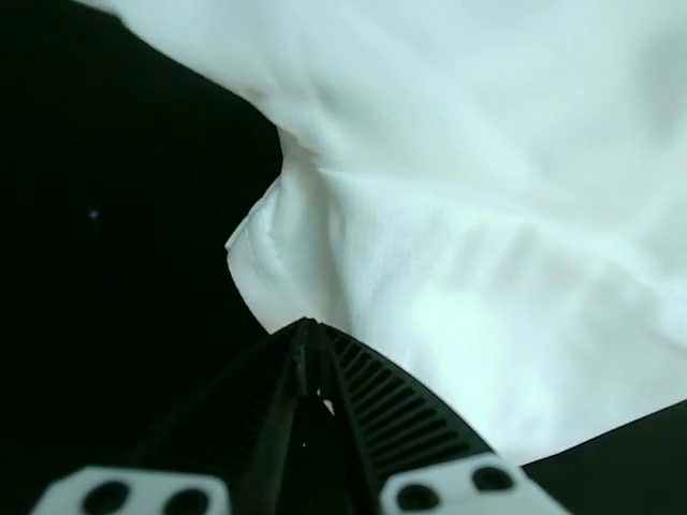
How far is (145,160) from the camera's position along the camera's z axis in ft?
0.44

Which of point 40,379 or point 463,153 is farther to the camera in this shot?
point 40,379

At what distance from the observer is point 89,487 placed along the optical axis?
73 mm

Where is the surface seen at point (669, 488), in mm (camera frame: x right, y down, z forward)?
(118, 85, 172)

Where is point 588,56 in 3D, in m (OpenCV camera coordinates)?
(0.064, -0.050, 0.125)

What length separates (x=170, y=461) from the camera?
3.20 inches

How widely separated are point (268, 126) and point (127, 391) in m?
0.10

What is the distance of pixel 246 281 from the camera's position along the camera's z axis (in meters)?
0.14

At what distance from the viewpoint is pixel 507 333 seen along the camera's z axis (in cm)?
14.3

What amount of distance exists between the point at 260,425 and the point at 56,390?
103 millimetres

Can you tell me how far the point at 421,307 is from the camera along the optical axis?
0.14 m

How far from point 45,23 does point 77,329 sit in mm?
87

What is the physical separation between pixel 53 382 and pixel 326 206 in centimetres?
10.8

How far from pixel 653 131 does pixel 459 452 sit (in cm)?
10.1

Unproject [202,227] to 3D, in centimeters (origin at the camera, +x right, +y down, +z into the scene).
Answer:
(-3.9, -0.7, 14.0)

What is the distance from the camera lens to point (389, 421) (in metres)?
0.09

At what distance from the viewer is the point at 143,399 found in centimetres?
16.0

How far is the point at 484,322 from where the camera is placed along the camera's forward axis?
0.14 meters
